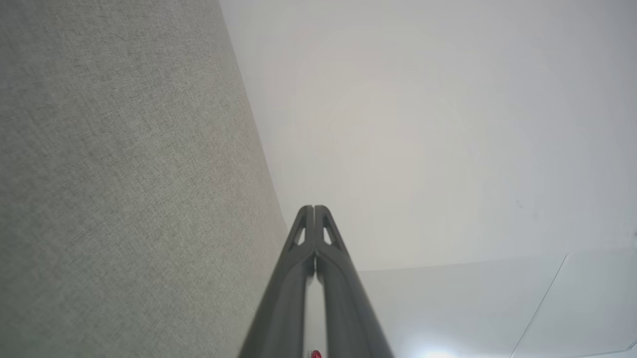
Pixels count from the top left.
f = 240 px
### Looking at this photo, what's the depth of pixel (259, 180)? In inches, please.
14.6 in or so.

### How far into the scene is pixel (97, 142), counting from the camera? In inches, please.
Somewhere near 5.6 in.

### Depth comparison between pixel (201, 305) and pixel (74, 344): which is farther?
I'd go with pixel (201, 305).

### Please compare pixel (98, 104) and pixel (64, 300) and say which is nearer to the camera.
Pixel (64, 300) is nearer the lens.

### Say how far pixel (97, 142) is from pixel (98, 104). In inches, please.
Approximately 0.9 in.

